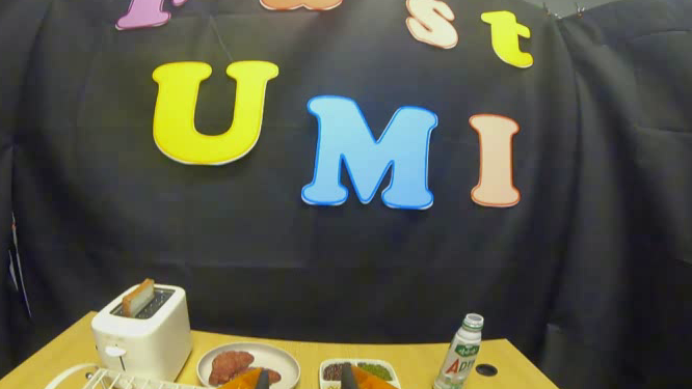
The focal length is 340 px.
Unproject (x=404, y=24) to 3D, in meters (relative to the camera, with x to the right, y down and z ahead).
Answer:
(0.182, -0.575, 0.869)

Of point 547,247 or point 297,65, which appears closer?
point 297,65

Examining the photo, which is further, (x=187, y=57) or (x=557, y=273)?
(x=557, y=273)

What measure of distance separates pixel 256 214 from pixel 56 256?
0.589 meters

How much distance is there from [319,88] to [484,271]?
2.427 ft

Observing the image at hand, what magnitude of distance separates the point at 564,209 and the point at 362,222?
67.5cm

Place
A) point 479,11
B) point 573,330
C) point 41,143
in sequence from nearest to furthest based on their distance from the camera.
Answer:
point 41,143 → point 573,330 → point 479,11

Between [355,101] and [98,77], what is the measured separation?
0.704 meters

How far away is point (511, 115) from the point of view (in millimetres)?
939

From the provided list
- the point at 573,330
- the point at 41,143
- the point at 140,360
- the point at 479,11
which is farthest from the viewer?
the point at 479,11

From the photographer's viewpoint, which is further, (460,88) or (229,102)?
(460,88)

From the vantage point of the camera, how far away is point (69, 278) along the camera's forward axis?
2.188ft

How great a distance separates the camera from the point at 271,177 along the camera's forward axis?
79.8cm

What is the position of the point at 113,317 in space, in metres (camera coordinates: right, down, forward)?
(-0.362, 0.211, 0.407)

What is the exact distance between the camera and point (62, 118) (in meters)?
0.667

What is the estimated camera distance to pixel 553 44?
0.946 m

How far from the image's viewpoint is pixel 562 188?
0.941m

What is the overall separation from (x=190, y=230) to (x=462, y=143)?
0.761 metres

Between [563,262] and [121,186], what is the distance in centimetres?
130.7

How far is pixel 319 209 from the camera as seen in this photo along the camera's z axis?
824mm

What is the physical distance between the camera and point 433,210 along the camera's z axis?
89.2cm

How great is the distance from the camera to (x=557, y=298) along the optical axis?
0.907 metres

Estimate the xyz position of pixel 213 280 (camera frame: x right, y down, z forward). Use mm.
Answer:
(-325, 238, 765)
